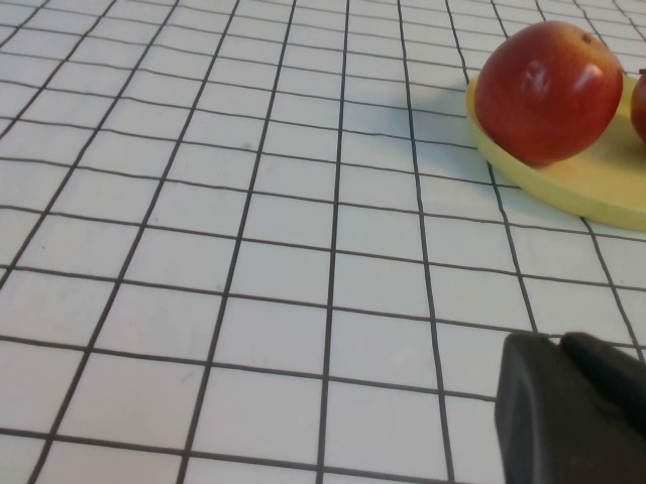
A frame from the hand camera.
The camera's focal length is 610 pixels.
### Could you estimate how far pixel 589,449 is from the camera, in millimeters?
75 millimeters

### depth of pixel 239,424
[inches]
9.2 inches

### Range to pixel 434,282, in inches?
12.0 inches

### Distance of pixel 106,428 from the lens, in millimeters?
225 millimeters

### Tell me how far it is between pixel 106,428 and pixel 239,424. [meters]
0.048 meters

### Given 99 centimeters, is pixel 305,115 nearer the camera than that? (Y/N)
Y

